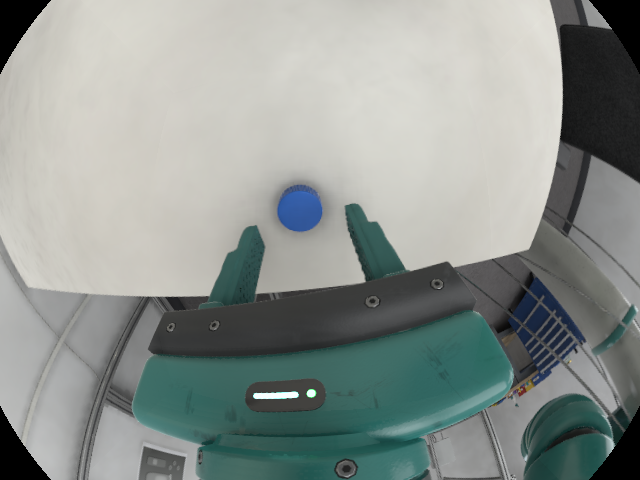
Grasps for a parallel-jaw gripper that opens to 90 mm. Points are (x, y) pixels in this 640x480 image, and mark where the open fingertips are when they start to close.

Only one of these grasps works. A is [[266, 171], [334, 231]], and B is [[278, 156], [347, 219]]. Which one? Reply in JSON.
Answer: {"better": "A", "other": "slips"}

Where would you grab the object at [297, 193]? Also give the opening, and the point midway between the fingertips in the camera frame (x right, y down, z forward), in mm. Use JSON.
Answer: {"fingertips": [[266, 205], [335, 205]], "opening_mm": 56, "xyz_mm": [-15, -28, 173]}

